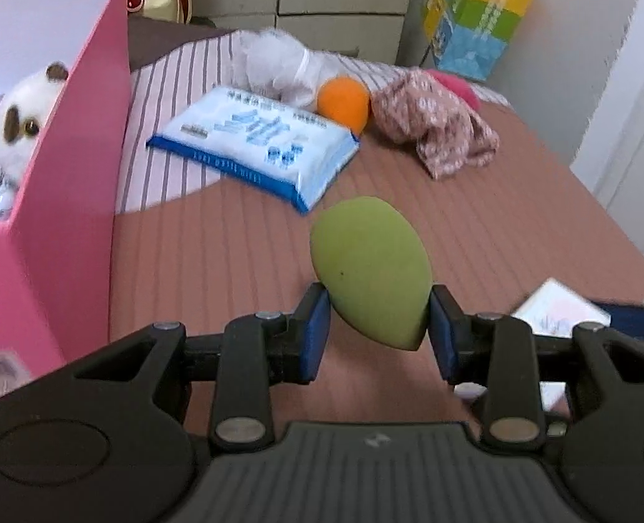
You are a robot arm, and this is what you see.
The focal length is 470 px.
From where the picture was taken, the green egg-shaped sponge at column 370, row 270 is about 0.14 m away.
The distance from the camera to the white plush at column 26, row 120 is 0.20 m.
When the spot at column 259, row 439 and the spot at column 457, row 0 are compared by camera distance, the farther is the spot at column 457, row 0.
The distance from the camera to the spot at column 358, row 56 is 1.10 m.
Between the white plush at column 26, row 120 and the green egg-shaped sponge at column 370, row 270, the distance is 0.19 m.
